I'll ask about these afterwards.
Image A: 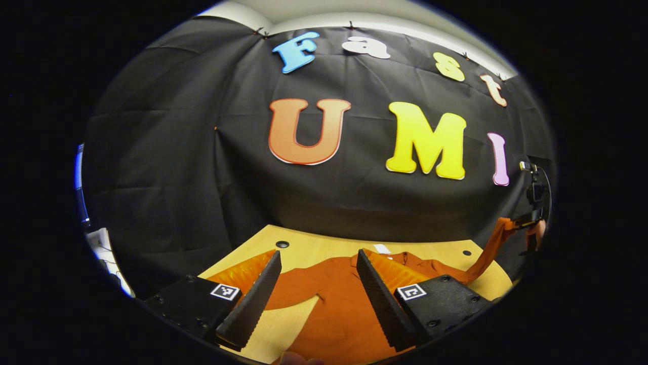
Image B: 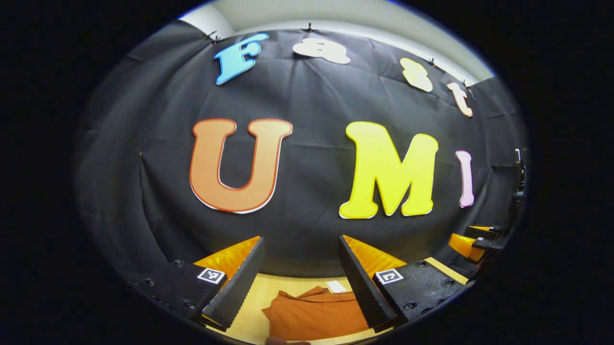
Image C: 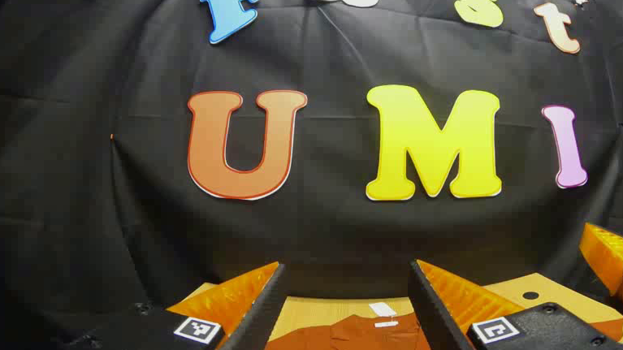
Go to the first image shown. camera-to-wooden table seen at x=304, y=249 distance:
568 mm.
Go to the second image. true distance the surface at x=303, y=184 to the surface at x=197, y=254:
572 mm.
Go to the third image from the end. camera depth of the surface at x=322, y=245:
607 mm.
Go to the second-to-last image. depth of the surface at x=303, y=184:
426 mm.
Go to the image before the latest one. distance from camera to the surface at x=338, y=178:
428 mm.
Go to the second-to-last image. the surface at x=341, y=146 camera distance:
428 mm.
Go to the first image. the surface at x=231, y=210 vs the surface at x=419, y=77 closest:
The surface at x=419, y=77.
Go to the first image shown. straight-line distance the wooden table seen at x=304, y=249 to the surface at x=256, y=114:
695 mm.
